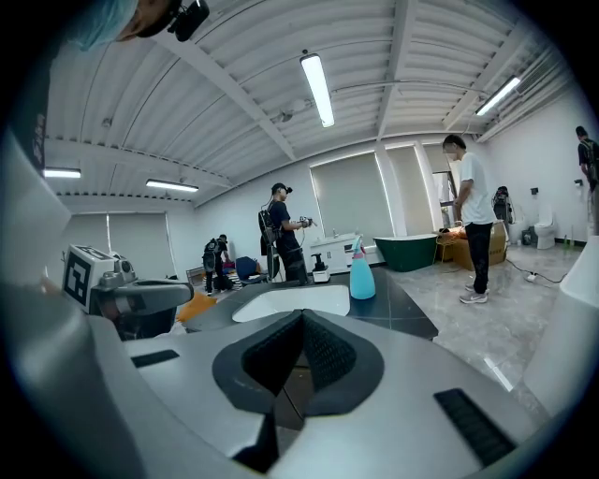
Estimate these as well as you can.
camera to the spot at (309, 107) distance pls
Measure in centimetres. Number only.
174.1
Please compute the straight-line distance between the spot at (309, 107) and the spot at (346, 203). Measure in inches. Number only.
80.7
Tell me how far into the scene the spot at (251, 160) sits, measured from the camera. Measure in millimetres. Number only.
2916
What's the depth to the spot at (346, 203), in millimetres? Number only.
3077
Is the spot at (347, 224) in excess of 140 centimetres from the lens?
yes
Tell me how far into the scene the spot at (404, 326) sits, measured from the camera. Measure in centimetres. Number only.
24.5
